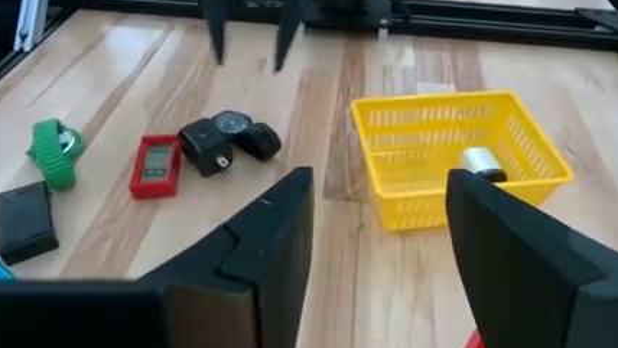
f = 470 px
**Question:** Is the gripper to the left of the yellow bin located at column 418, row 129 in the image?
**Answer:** Yep

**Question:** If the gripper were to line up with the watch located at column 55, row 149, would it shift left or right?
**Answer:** It's left for the watch located at column 55, row 149.

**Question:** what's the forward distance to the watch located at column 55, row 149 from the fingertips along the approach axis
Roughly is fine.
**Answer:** Roughly 25 centimeters ahead of the tips.

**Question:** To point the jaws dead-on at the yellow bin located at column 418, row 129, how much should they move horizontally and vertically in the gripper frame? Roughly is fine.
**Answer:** Move 7 centimeters to the right and 12 centimeters down.

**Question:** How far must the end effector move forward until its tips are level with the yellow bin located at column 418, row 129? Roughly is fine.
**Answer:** Estimated 30 centimeters.

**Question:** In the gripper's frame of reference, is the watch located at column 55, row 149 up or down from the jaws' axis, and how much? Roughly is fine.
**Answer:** The up/down offset of the watch located at column 55, row 149 from the tool axis, in the gripper's own frame, is 11 centimeters down.

